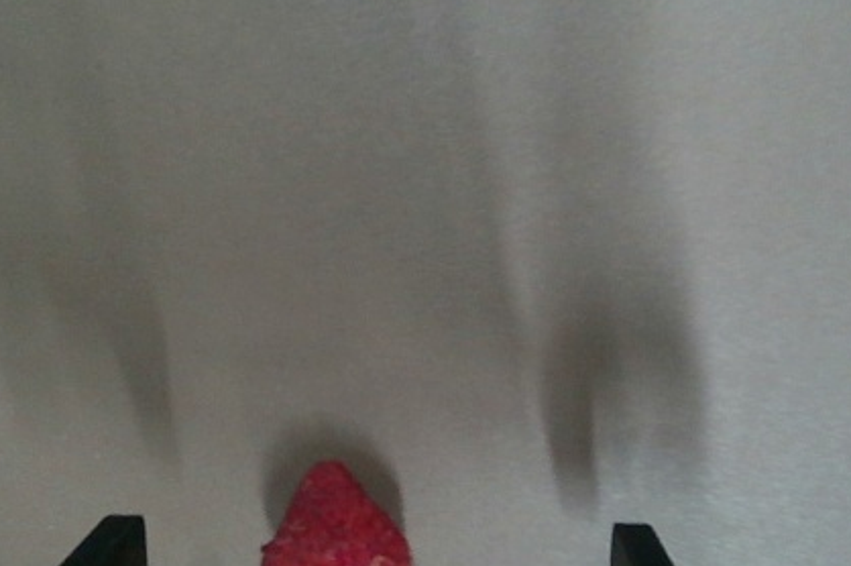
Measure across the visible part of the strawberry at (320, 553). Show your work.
Actual size ~ 2.9 cm
Endpoints: (262, 564), (404, 538)
Apparent size = sqrt((404 - 262)**2 + (564 - 538)**2) = 144 px
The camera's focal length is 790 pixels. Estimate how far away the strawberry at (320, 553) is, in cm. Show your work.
Distance = focal length * actual size / apparent size = 790 * 2.9 / 144 = 15.9 cm
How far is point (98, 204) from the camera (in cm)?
17.2
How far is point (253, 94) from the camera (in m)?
0.165
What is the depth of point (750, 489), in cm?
16.2
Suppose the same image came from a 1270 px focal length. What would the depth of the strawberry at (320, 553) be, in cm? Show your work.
Distance = focal length * actual size / apparent size = 1270 * 2.9 / 144 = 25.6 cm
